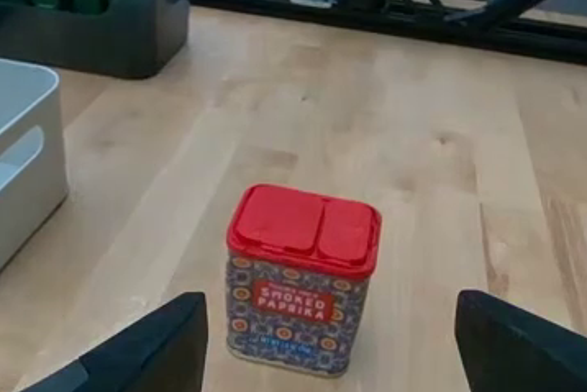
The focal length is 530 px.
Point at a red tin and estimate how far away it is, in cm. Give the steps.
Pixel: (302, 276)
Endpoints: (227, 265), (365, 294)
Size in the image = sqrt((365 - 227)**2 + (294 - 265)**2) = 141 px
Actual size ~ 6.1 cm
Depth = focal length * actual size / size in the image = 530 * 6.1 / 141 = 22.9 cm
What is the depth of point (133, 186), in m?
0.378
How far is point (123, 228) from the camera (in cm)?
34.3
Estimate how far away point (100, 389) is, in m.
0.066
